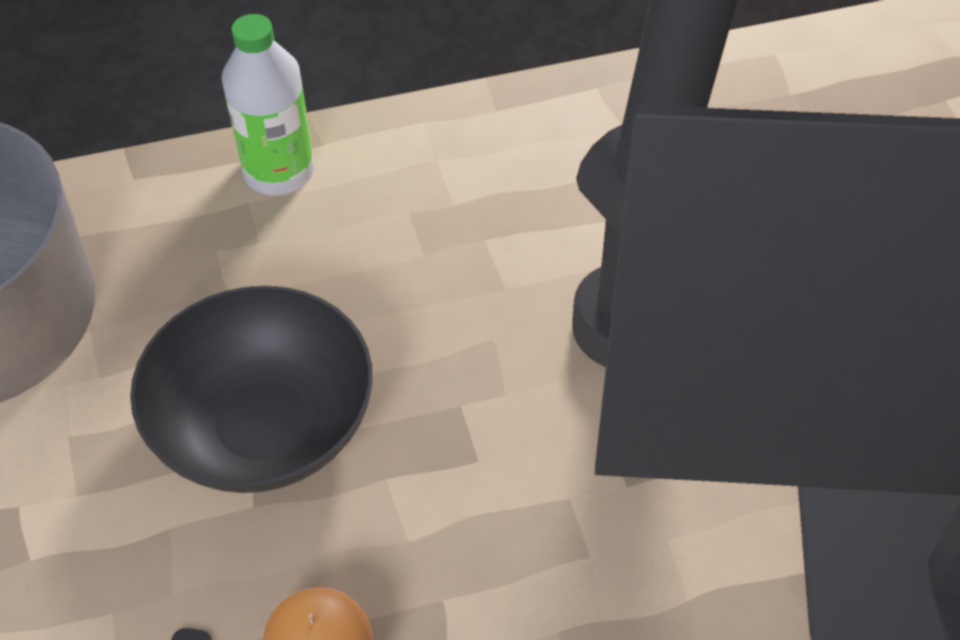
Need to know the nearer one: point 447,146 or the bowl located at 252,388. the bowl located at 252,388
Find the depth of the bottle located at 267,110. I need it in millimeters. ~1061 mm
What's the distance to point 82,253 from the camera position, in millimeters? ~1043 mm
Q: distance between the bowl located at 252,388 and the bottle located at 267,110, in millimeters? ~220 mm
